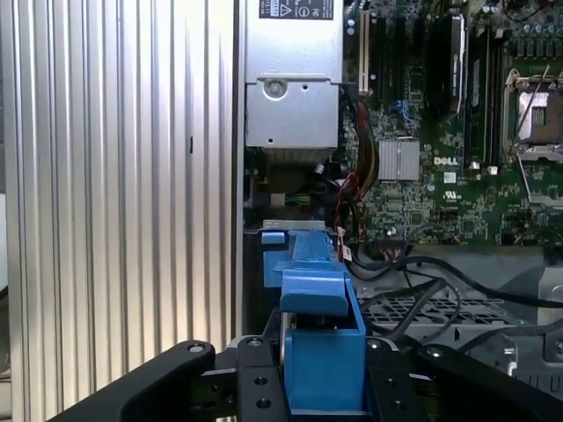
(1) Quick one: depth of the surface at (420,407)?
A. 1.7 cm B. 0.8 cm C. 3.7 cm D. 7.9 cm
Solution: D. 7.9 cm
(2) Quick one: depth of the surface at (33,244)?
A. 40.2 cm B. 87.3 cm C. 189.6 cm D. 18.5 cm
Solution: A. 40.2 cm
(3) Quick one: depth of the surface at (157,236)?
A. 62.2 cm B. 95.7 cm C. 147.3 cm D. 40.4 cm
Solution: D. 40.4 cm
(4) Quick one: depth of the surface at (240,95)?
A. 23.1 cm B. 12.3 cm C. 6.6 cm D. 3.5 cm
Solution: A. 23.1 cm
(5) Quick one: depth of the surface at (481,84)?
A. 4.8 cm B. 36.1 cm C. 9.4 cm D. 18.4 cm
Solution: B. 36.1 cm
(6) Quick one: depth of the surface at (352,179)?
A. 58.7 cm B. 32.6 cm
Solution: B. 32.6 cm
